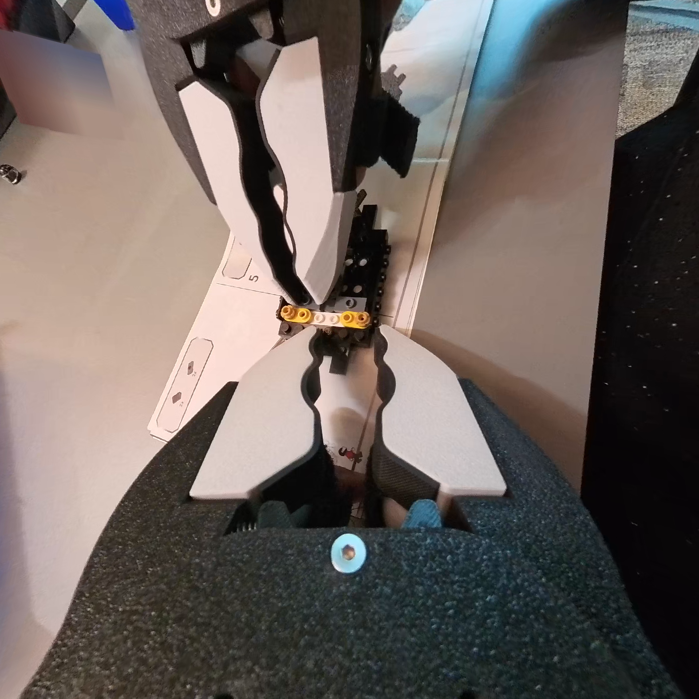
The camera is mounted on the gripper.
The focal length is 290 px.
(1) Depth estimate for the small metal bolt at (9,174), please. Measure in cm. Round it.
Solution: around 27 centimeters
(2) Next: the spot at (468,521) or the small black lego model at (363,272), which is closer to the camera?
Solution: the spot at (468,521)
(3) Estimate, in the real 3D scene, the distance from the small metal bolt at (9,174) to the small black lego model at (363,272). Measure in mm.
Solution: around 365 millimeters
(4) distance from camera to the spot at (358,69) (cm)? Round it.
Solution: around 9 centimeters
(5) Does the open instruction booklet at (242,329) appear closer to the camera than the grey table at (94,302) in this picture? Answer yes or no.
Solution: yes
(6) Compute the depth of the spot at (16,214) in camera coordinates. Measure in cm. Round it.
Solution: around 26 centimeters
